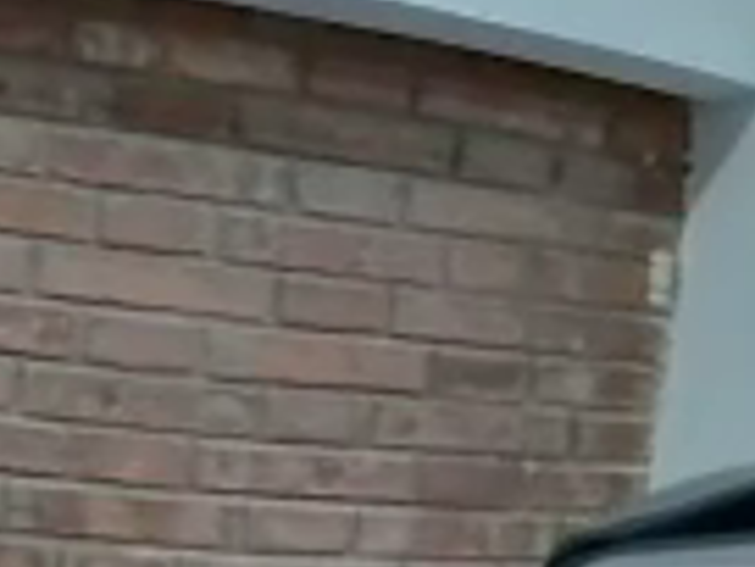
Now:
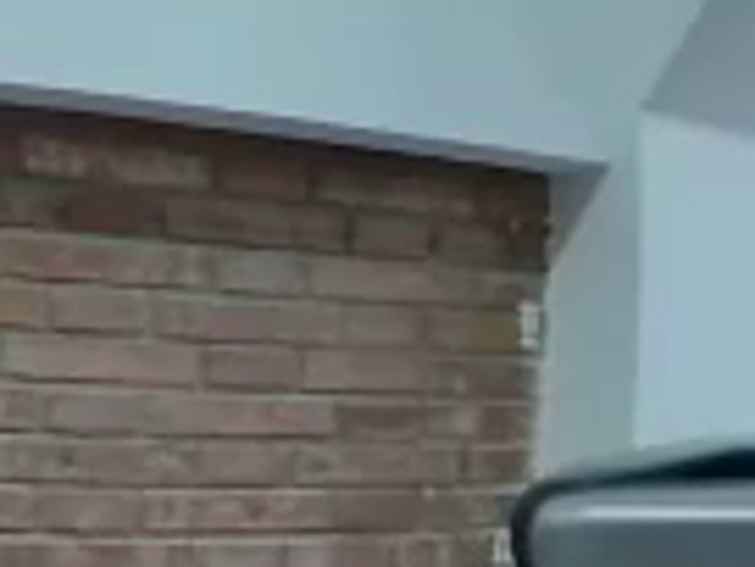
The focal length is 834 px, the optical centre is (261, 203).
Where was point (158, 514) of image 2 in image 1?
[212, 468]
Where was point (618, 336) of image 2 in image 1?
out of view
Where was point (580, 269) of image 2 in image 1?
[722, 216]
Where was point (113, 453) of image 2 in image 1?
[164, 392]
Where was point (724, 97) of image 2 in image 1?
out of view
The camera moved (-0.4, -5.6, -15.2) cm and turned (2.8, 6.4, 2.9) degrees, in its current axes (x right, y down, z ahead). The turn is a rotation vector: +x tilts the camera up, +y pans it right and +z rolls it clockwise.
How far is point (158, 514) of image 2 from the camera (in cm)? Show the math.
Same point in image 1: (212, 468)
Lens distortion: too large to triangulate
Depth by eye ≈ 95.2 cm
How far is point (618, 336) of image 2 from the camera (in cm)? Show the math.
Same point in image 1: out of view, so can't triangulate
Depth by eye ≈ 98.0 cm
